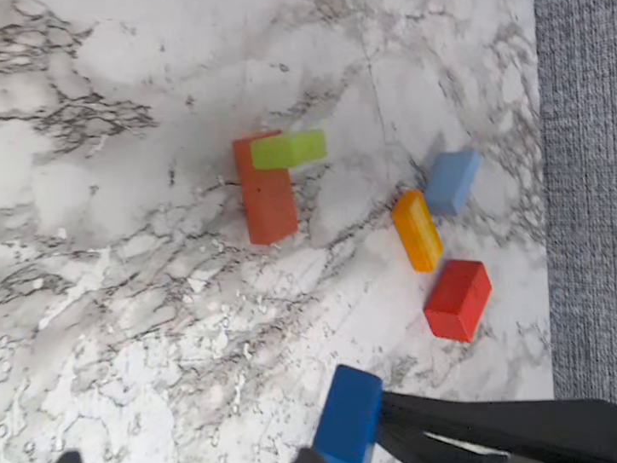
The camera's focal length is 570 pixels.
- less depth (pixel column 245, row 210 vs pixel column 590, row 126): pixel column 245, row 210
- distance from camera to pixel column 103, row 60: 26.2 centimeters
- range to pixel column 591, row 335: 78.9 centimeters
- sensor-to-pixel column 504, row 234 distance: 64.3 centimeters
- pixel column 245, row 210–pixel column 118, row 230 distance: 9.0 centimeters
